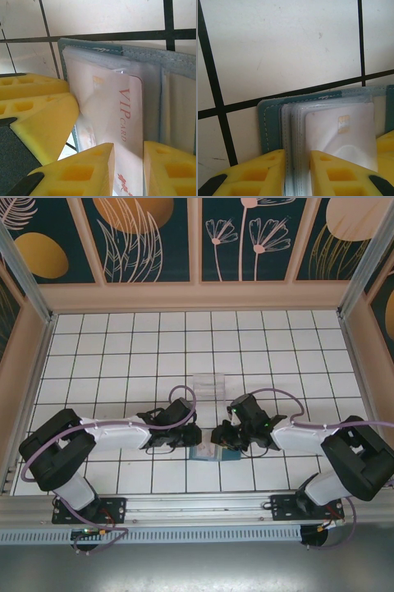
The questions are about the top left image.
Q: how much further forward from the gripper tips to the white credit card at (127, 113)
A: approximately 0.6 cm
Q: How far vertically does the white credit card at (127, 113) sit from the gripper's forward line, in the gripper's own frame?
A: 1.9 cm up
